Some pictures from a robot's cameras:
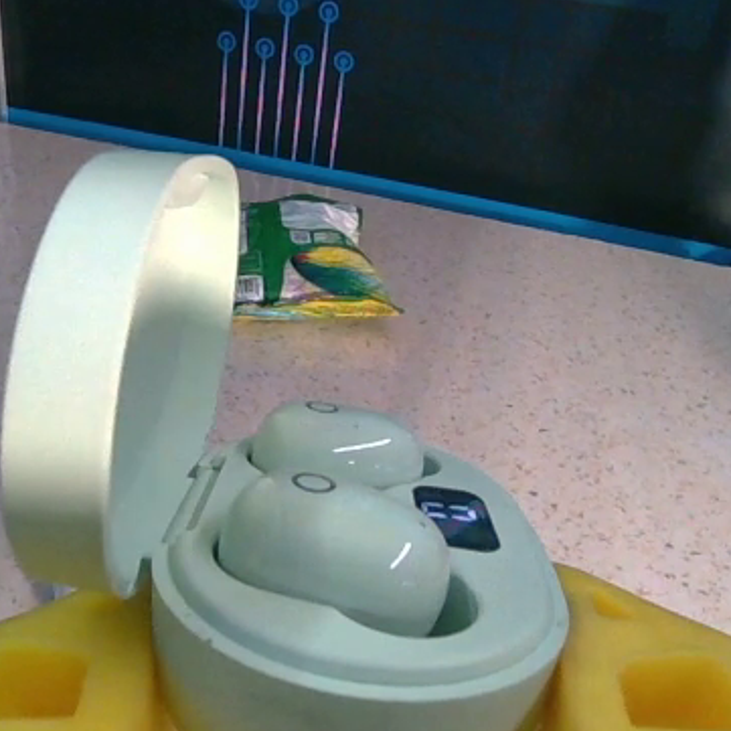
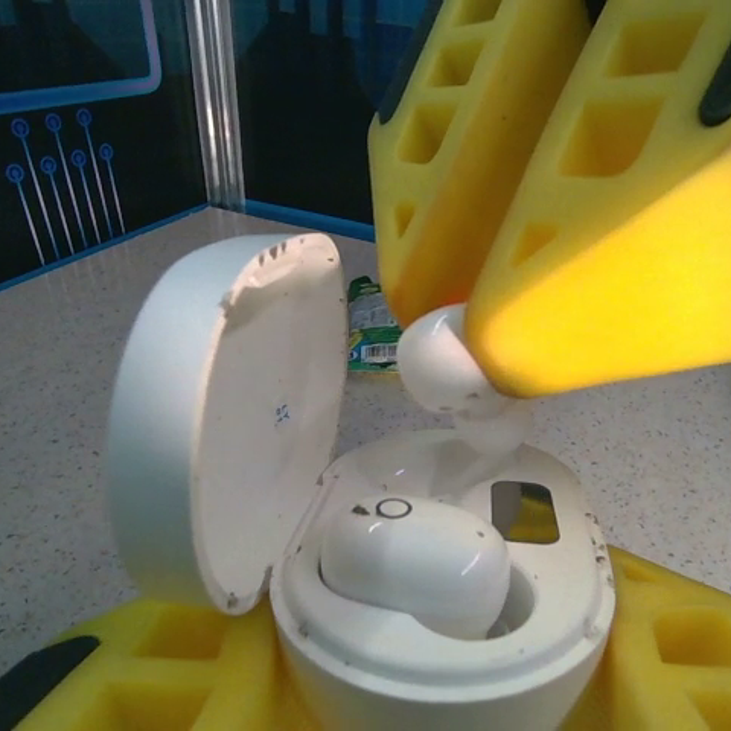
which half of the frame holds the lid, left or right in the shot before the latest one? left
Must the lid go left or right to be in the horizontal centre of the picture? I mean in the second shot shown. right
